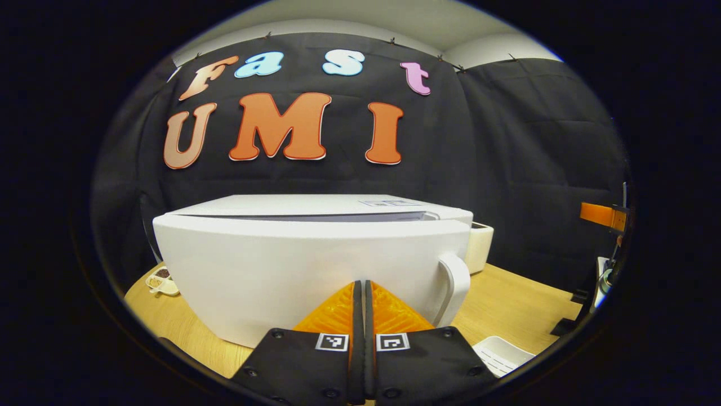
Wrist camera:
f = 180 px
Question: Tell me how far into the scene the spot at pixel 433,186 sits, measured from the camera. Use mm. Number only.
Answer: 730

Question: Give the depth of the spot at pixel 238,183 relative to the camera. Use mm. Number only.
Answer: 555

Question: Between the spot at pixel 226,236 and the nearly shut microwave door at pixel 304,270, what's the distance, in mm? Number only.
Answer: 74

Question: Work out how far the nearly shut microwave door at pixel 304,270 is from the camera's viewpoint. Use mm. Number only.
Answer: 133

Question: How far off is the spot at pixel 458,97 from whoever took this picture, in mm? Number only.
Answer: 719

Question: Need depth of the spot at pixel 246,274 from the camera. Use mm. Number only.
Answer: 123

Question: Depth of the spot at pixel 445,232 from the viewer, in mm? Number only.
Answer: 155

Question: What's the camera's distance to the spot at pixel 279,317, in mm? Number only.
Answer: 133

